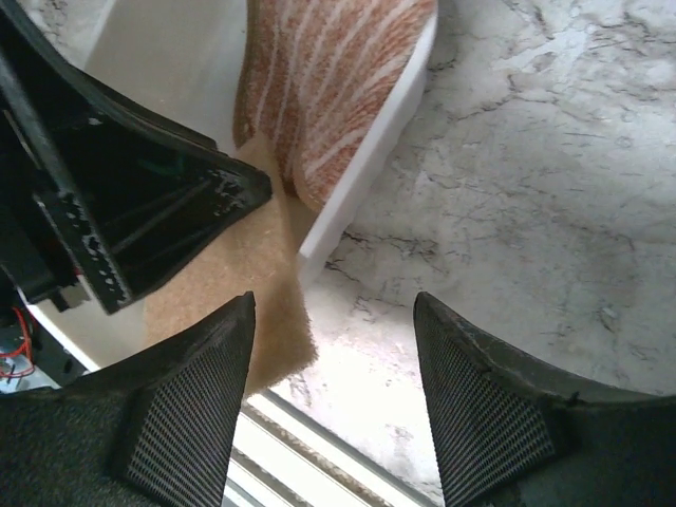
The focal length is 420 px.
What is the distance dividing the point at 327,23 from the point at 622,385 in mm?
213

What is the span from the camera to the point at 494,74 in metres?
0.214

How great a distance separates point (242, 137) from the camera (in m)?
0.255

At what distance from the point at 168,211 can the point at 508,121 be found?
0.556 feet

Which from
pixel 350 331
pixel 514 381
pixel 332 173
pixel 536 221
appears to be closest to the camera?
pixel 514 381

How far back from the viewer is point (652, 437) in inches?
1.69

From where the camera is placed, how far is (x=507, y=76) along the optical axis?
8.36 inches

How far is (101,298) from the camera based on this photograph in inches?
5.88

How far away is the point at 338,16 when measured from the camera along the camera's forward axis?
17.1 centimetres

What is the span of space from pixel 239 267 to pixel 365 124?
0.082 m

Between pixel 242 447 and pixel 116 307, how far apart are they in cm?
15.2

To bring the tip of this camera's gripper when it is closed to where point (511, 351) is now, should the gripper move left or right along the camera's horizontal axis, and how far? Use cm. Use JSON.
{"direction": "right", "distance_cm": 4.5}

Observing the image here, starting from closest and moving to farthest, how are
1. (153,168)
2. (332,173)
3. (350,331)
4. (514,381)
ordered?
(514,381), (153,168), (332,173), (350,331)

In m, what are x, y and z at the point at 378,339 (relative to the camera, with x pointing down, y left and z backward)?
(0.047, -0.022, -0.233)

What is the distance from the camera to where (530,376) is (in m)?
0.077

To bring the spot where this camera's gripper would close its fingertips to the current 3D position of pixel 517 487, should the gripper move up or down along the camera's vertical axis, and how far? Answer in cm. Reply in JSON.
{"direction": "down", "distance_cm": 2.2}

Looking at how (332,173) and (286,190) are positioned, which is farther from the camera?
(286,190)

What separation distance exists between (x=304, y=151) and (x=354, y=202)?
0.034 metres

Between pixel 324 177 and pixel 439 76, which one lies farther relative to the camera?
pixel 439 76

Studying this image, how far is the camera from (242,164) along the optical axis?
0.172m

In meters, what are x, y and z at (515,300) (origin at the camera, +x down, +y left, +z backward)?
(0.023, -0.089, -0.210)

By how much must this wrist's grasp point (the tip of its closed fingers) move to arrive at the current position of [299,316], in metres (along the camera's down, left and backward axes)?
(0.006, 0.011, -0.017)

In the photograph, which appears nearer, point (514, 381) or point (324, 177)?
point (514, 381)

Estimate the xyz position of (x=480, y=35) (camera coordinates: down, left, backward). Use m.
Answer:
(-0.116, -0.074, -0.217)

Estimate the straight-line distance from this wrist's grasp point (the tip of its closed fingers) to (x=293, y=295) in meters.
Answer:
0.025

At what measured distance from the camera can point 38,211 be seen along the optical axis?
129 millimetres
